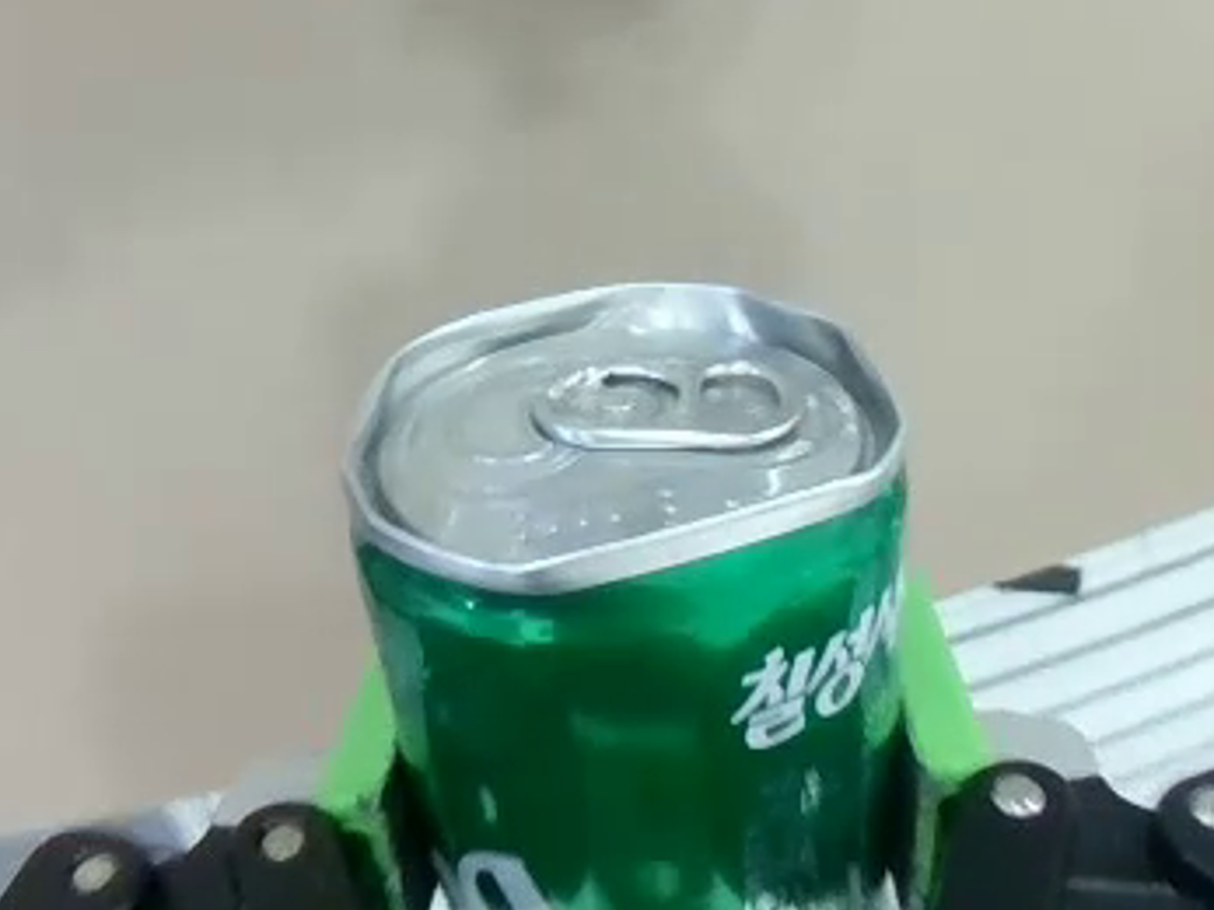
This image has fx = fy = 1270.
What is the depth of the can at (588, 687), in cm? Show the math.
Actual span ~ 4.7 cm
Edges: (394, 698), (890, 671)
Span in the image = sqrt((890 - 394)**2 + (698 - 671)**2) = 497 px
Depth = focal length * actual span / span in the image = 1270 * 4.7 / 497 = 12.0 cm
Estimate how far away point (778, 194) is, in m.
0.430
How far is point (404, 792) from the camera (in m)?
0.120
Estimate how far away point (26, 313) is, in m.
0.428
